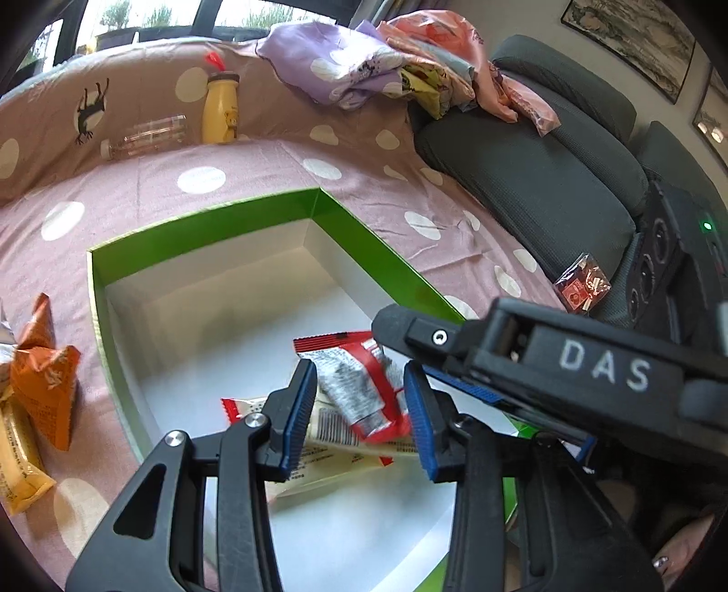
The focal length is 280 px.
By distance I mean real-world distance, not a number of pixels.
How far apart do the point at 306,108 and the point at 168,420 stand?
597 millimetres

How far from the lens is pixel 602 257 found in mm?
513

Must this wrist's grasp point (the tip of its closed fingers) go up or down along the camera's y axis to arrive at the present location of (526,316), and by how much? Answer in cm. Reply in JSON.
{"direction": "up", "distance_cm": 3.1}

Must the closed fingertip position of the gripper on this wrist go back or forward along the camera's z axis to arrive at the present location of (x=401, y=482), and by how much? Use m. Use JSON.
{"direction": "forward", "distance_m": 0.037}

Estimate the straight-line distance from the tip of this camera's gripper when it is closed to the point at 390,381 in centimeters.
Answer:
2.2

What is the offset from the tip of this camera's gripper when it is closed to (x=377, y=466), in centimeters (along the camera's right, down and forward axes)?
(0.9, 8.0, 3.6)

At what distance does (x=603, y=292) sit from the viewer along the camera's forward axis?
1.543ft

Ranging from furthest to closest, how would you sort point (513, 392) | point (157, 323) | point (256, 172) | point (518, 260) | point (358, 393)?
point (518, 260) → point (256, 172) → point (157, 323) → point (358, 393) → point (513, 392)

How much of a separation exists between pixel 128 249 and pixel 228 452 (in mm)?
165

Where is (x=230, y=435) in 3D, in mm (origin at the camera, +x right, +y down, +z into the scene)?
(-39, 40, 67)

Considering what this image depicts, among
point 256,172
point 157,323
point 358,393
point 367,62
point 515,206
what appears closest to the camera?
point 358,393

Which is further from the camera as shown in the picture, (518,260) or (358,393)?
(518,260)

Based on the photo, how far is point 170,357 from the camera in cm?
16.5

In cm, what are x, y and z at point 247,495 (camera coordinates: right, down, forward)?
(-2.7, 4.5, 4.8)

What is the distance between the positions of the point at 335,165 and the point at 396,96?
0.273m

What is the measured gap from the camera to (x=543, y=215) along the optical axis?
580 mm

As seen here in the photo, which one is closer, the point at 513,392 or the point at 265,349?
the point at 513,392

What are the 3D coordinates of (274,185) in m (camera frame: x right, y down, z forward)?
(-0.125, -0.156, 0.350)

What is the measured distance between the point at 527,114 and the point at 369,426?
2.808 ft

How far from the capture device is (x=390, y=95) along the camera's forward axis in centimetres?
53.2

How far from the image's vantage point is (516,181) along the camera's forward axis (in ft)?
1.992

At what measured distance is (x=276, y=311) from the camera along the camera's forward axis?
0.228 meters

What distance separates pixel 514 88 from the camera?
54.9cm

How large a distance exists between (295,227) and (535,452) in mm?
257

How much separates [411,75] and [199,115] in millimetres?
476

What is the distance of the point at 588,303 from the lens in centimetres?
48.5

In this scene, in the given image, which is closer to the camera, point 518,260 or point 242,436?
point 242,436
